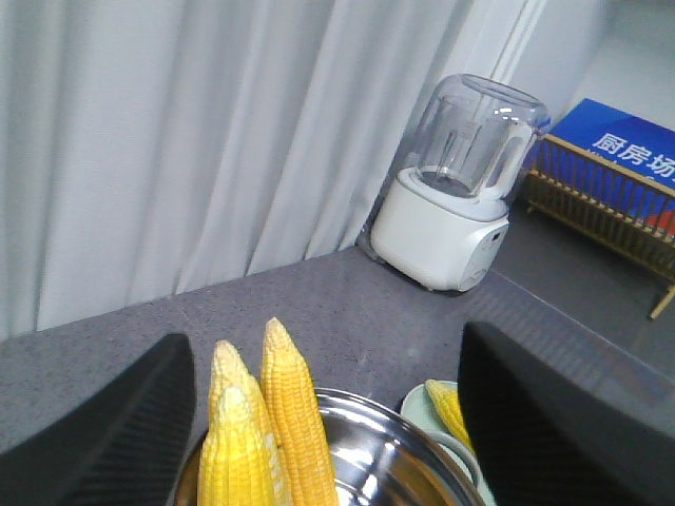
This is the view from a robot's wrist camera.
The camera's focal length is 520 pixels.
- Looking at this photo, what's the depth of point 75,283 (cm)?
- 59.7 cm
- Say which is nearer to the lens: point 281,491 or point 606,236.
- point 281,491
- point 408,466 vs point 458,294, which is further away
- point 458,294
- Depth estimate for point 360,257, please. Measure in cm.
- 98.7 cm
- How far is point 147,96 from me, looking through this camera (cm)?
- 53.1 cm
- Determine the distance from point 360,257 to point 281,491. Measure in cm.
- 63.3 cm
